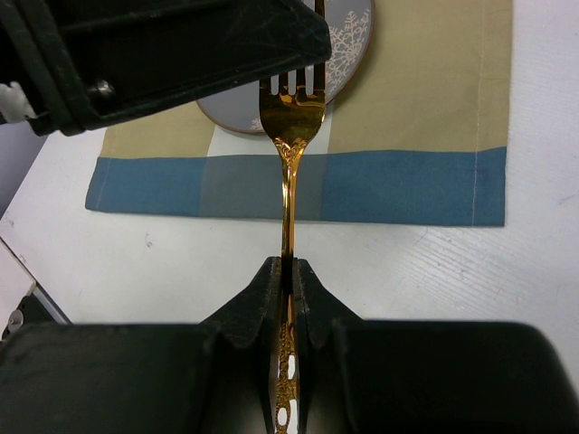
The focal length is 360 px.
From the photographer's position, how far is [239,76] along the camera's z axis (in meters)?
0.114

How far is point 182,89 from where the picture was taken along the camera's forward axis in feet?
0.360

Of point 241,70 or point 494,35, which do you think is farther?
point 494,35

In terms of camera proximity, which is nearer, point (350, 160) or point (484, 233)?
point (484, 233)

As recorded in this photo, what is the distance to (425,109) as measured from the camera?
30.8 cm

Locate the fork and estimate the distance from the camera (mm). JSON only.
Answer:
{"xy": [291, 136], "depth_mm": 144}

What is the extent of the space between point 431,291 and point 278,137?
0.661 ft

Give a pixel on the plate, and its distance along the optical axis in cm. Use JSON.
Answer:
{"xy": [351, 42], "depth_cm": 34.4}

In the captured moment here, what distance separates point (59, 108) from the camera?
9.0 centimetres

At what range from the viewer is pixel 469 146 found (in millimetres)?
288

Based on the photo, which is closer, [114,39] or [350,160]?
[114,39]

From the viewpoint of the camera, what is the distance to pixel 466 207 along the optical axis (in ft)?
0.920

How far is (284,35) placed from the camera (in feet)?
0.377

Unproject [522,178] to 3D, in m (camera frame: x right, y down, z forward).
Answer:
(0.182, -0.028, 0.272)

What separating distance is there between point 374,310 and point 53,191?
0.466 metres

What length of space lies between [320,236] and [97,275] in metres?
0.285

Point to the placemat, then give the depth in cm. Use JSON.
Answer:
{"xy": [407, 136], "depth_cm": 30.8}

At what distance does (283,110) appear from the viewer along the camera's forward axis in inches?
5.63

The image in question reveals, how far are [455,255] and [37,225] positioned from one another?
0.532 meters

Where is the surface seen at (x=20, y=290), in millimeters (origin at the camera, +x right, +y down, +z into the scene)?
(-358, 101, 474)
